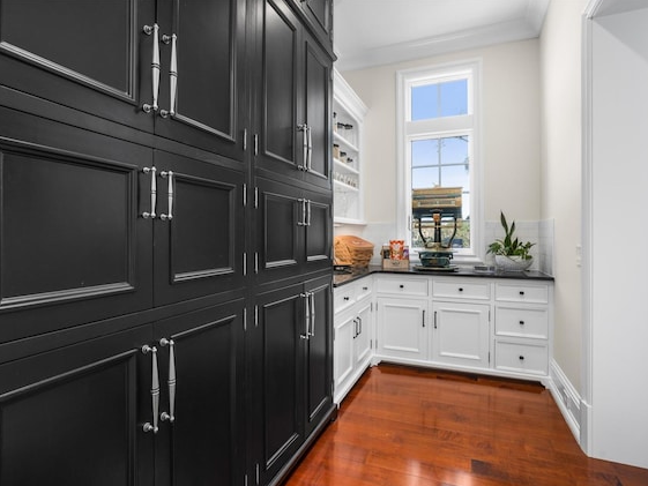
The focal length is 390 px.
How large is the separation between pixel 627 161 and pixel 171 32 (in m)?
2.23

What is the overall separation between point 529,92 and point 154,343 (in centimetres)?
389

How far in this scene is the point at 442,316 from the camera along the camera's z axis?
336 cm

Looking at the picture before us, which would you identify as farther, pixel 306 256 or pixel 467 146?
pixel 467 146

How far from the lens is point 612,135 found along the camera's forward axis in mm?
2031

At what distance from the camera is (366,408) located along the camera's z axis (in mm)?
2682

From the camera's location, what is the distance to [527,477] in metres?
1.94

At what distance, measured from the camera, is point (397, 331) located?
352cm

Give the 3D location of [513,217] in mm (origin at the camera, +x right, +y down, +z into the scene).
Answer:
(1815, -244, 3698)

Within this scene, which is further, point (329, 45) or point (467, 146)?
point (467, 146)

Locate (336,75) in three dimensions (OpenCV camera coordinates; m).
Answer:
(0.11, -1.40, 3.22)

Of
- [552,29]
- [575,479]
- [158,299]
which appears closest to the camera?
[158,299]

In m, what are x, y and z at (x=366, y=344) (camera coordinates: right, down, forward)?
(0.37, 0.89, 3.37)

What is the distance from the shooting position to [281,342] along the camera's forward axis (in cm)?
180

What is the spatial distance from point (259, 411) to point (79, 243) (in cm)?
105

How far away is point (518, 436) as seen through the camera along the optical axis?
2315mm

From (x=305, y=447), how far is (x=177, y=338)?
49.2 inches

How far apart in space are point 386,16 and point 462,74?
3.45ft

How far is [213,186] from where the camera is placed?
52.2 inches

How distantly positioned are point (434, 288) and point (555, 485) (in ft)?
5.59

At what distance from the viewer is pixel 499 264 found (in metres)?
3.49

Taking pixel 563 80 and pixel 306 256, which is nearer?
pixel 306 256

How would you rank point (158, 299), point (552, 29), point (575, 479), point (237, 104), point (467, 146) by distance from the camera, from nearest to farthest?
point (158, 299)
point (237, 104)
point (575, 479)
point (552, 29)
point (467, 146)
